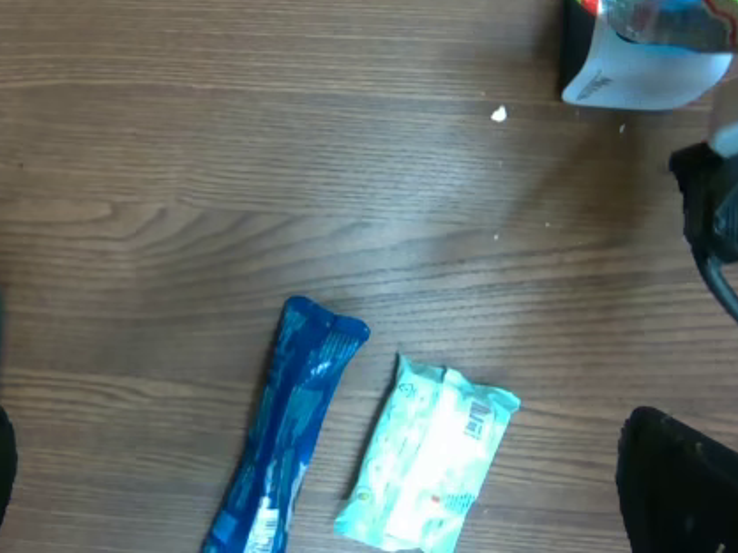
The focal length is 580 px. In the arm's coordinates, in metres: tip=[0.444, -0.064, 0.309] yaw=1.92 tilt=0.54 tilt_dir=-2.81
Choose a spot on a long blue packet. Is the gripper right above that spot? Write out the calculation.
Long blue packet: at (323, 338)
Spot straight below the gripper: (300, 324)
Offset right in the picture ≈ 0.016 m
Offset up in the picture ≈ -0.009 m
Picture right, in the arm's axes = (cos(yaw), sin(yaw)) = (cos(1.92), sin(1.92)) = (-0.342, 0.940)
Picture up, in the arm's axes = (-sin(yaw), cos(yaw)) = (-0.940, -0.342)
Move = offset right * picture right + offset up * picture up = 0.016 * (-0.342, 0.940) + (-0.009) * (-0.940, -0.342) = (0.003, 0.018) m
Target = tip + move = (0.444, -0.064) + (0.003, 0.018) = (0.447, -0.046) m
Length of the move = sqrt(0.003^2 + 0.018^2) = 0.018 m
Lined up (within 0.02 m)? 0.018 < 0.02, so yes
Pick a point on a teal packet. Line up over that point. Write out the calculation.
Teal packet: at (444, 419)
Spot straight below the gripper: (300, 324)
Offset right in the picture ≈ 0.094 m
Offset up in the picture ≈ -0.061 m
Picture right, in the arm's axes = (cos(yaw), sin(yaw)) = (cos(1.92), sin(1.92)) = (-0.342, 0.940)
Picture up, in the arm's axes = (-sin(yaw), cos(yaw)) = (-0.940, -0.342)
Move = offset right * picture right + offset up * picture up = 0.094 * (-0.342, 0.940) + (-0.061) * (-0.940, -0.342) = (0.025, 0.109) m
Target = tip + move = (0.444, -0.064) + (0.025, 0.109) = (0.469, 0.045) m
Length of the move = sqrt(0.025^2 + 0.109^2) = 0.112 m
Already lined up (within 0.02 m)? 0.112 >= 0.02, so no
